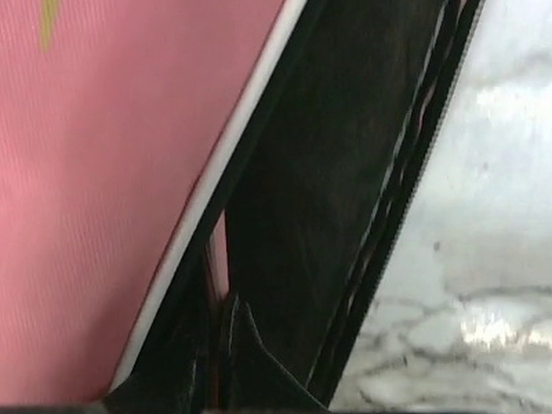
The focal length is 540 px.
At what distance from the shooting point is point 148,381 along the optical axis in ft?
0.29

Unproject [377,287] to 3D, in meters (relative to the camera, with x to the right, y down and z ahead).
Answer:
(0.031, 0.025, 0.167)

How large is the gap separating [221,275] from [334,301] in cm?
5.1

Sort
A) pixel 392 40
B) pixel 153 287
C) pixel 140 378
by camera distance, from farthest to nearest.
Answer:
pixel 392 40 → pixel 153 287 → pixel 140 378

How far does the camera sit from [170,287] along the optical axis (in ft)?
0.38

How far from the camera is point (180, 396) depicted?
3.26 inches

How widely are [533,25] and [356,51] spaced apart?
4.6 cm

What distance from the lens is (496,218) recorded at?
0.519ft

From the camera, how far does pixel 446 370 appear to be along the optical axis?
0.17 metres

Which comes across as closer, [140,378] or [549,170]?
[140,378]

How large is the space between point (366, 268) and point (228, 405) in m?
0.09

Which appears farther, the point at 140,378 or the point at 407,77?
the point at 407,77

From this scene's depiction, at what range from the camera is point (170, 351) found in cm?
10.5

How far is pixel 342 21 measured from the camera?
0.501 ft

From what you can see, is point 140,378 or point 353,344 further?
point 353,344

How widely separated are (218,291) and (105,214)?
35 millimetres

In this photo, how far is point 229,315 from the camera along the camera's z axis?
135 millimetres

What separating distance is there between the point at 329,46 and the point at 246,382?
0.331ft

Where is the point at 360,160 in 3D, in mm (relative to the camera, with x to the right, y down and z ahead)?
(24, -13, 160)

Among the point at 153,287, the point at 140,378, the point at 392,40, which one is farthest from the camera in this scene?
the point at 392,40

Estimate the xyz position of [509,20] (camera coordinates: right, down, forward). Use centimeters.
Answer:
(6.1, -4.9, 14.9)

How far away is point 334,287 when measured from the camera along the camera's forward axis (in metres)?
0.17

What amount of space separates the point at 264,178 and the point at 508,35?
0.08 m
